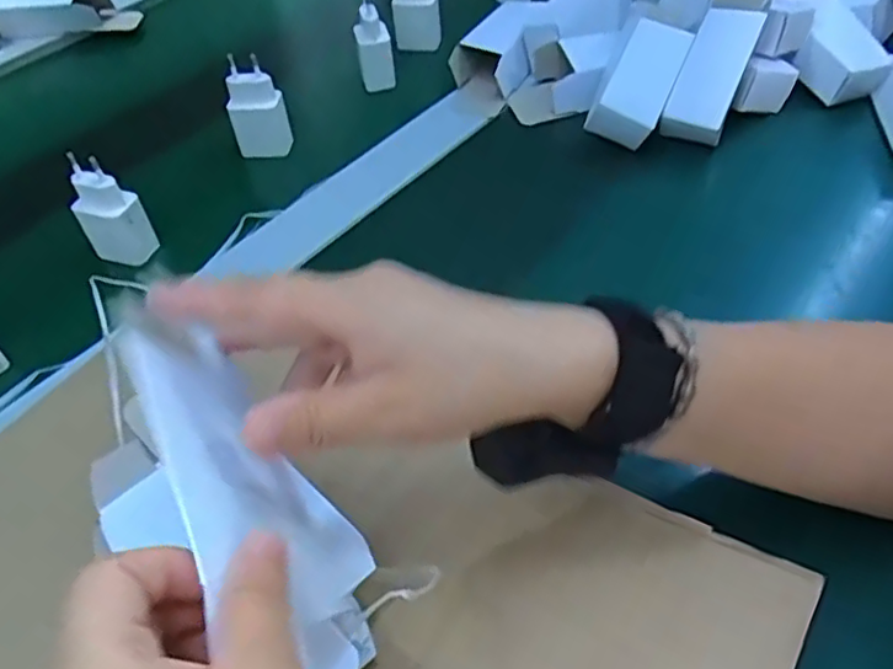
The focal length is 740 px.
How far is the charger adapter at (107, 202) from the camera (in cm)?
50.2
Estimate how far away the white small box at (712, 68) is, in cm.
53.4
